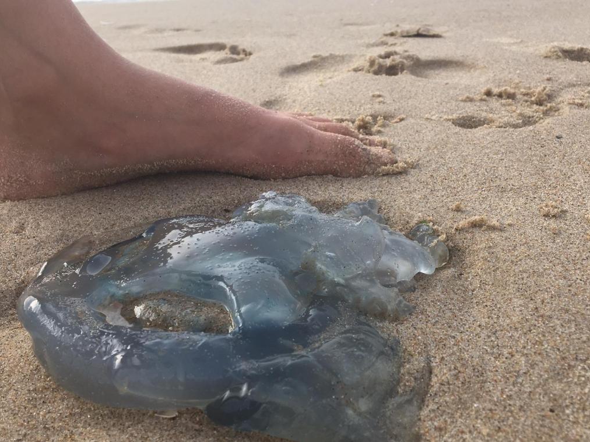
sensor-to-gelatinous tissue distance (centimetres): 33
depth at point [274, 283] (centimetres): 34
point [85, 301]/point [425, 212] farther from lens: point [425, 212]
